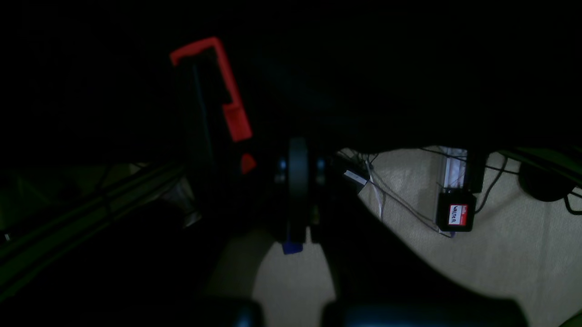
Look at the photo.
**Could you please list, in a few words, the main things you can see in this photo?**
Dark shapes, a red-edged object, cables, a small labelled device, grey floor

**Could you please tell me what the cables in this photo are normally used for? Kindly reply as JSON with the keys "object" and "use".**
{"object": "cables", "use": "carrying power or data between devices"}

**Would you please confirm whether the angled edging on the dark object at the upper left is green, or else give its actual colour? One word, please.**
Red

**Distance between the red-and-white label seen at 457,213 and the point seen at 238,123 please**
39 in

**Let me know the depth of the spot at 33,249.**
12 in

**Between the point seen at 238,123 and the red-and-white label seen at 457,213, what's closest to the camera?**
the point seen at 238,123

